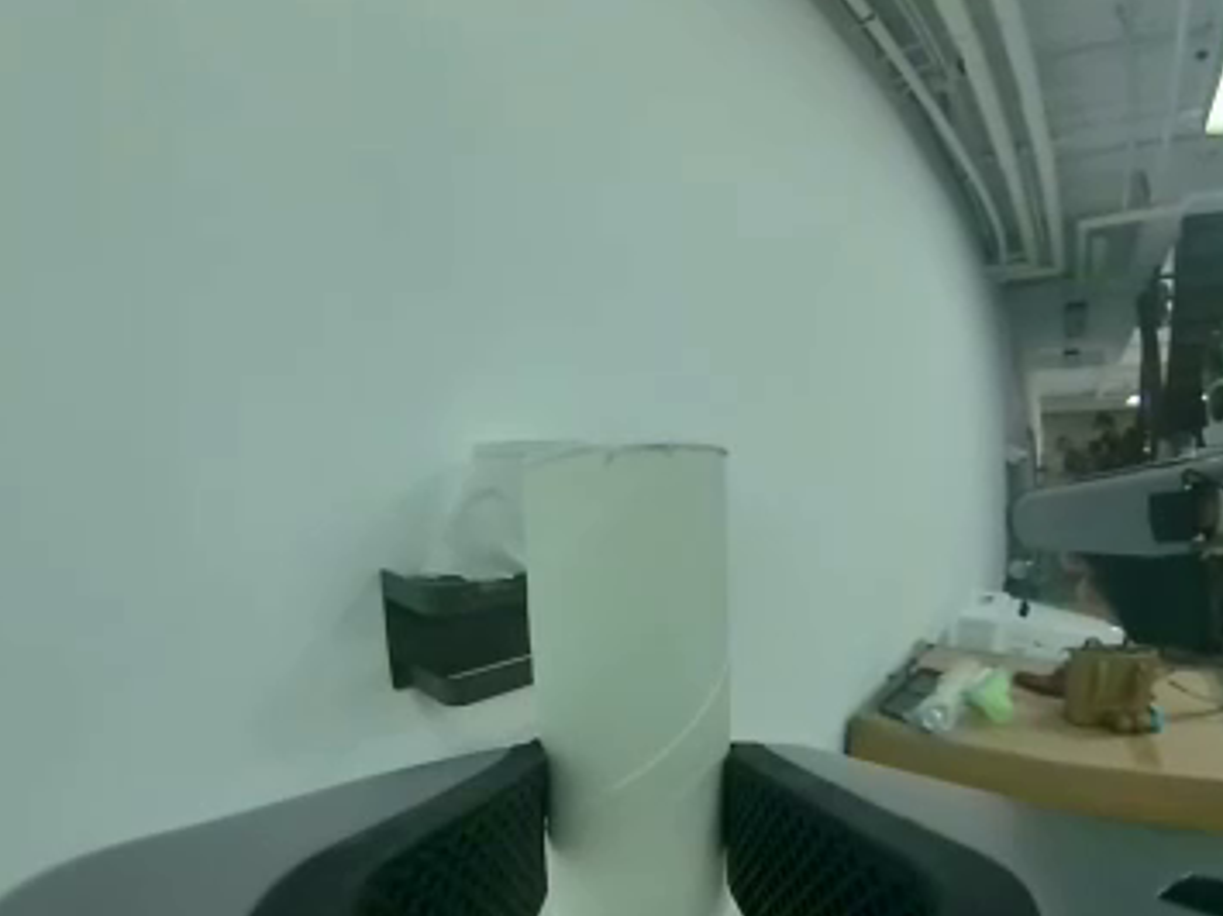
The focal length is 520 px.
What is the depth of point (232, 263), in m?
0.290
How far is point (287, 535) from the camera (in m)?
0.328
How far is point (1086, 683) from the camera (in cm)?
85.5
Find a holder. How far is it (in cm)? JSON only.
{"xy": [459, 635], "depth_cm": 39.3}
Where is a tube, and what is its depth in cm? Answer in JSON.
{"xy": [635, 697], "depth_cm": 8.8}
